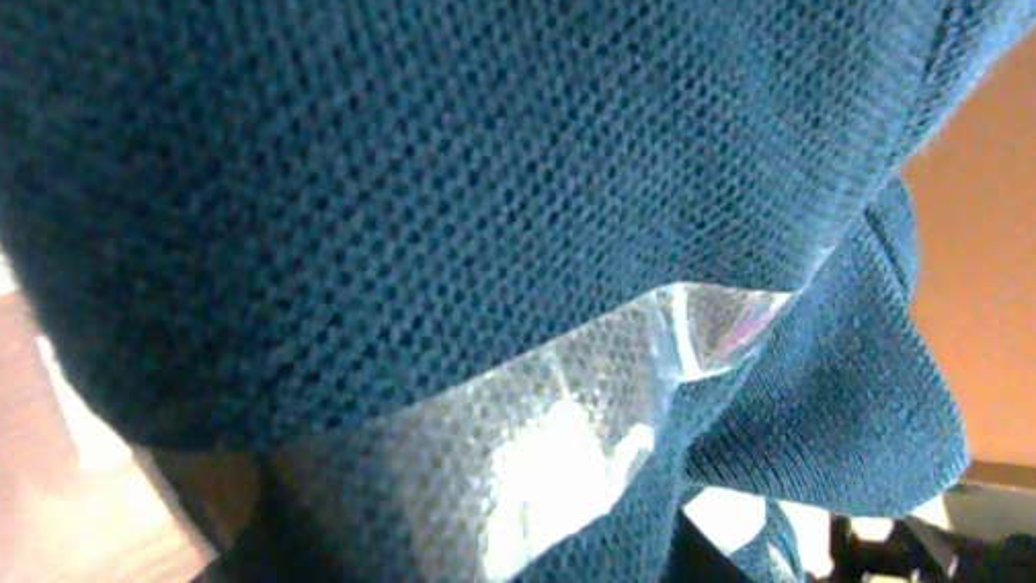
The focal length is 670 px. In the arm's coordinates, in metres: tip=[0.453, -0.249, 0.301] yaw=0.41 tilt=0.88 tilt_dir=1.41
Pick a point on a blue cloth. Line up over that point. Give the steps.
Blue cloth: at (372, 101)
Going straight down, the gripper lands at: (151, 399)
Error right in the picture ≈ -0.032 m (as if seen from straight overhead; perspective puts the point's pixel right of the landing spot)
Error up in the picture ≈ 0.035 m
Picture right, in the arm's axes = (cos(yaw), sin(yaw)) = (cos(0.41), sin(0.41)) = (0.917, 0.399)
Picture up, in the arm's axes = (-sin(yaw), cos(yaw)) = (-0.399, 0.917)
Move = error right · picture right + error up · picture up = -0.032 · (0.917, 0.399) + 0.035 · (-0.399, 0.917) = (-0.043, 0.019) m
Target = tip + move = (0.453, -0.249) + (-0.043, 0.019) = (0.410, -0.230) m
Length of the move = √((-0.043)² + 0.019²) = 0.047 m
Lined up to begin with (within 0.02 m)? 0.047 ≥ 0.02, so no
